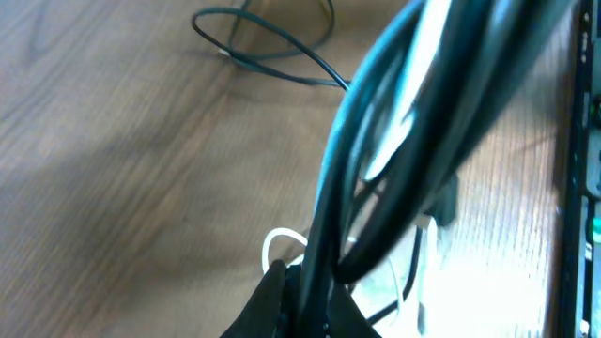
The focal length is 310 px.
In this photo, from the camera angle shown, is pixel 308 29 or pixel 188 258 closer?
pixel 188 258

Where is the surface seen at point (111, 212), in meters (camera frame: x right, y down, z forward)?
(-0.195, 0.044, 0.309)

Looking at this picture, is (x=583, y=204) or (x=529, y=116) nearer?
(x=583, y=204)

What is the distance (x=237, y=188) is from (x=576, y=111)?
39.5 cm

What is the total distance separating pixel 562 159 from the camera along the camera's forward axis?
334mm

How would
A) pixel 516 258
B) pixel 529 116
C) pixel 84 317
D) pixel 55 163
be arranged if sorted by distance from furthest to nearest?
pixel 529 116 > pixel 55 163 > pixel 516 258 > pixel 84 317

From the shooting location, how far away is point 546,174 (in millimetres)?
329

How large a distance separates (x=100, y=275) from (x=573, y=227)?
0.465m

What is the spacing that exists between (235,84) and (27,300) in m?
0.294

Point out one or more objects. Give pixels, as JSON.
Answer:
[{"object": "thin black flexible cables", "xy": [479, 65]}]

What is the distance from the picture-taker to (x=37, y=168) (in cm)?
32.2

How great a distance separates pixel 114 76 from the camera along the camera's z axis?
36.0 centimetres

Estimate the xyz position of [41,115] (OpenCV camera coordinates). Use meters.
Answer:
(-0.296, -0.061, 0.342)

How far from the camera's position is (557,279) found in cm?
29.4

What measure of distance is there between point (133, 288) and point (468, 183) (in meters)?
0.352

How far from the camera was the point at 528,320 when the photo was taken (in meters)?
0.283

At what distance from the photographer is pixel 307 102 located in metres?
0.353

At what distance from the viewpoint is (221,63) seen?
1.207 ft
